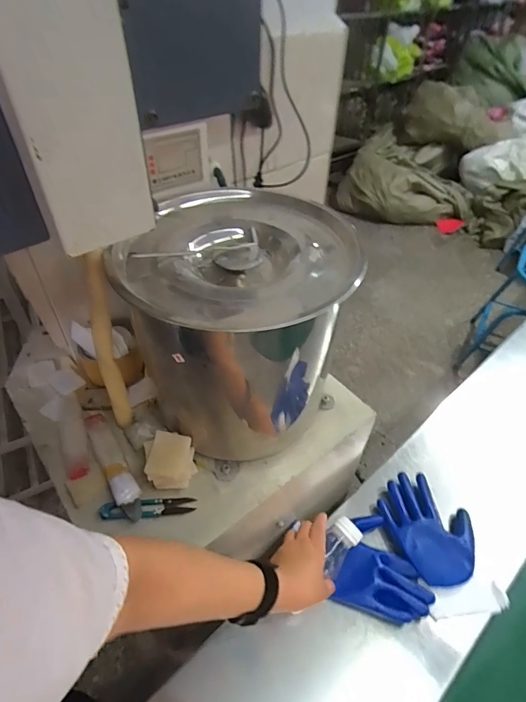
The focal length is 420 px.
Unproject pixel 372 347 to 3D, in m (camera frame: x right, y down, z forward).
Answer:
(0.512, -0.017, 1.938)

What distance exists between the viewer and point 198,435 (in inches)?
20.64

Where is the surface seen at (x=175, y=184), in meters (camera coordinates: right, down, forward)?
(-0.106, -0.202, 0.505)

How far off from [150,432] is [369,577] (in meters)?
0.366

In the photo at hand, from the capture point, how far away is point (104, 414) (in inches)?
22.75

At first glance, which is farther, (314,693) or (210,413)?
(314,693)

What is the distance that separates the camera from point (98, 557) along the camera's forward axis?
0.305 meters

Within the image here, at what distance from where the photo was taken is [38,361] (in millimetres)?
647

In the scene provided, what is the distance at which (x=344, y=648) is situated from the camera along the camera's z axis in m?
1.196

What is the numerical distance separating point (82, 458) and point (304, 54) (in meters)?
0.962

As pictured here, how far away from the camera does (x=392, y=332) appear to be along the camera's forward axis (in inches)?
79.76

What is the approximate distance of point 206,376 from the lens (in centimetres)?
54.2

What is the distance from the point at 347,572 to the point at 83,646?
430 millimetres

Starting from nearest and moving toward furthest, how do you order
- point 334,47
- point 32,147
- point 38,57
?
1. point 38,57
2. point 32,147
3. point 334,47

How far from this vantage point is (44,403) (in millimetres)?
593

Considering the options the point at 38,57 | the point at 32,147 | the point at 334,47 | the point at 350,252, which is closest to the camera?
the point at 38,57

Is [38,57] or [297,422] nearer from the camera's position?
[38,57]

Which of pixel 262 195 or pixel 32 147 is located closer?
pixel 32 147

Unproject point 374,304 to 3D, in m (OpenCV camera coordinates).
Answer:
(0.607, -0.253, 2.258)

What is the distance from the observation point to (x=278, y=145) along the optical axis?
1.058 m

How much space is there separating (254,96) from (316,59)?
2.111ft

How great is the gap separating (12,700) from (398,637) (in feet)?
4.124

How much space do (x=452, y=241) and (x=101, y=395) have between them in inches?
97.61
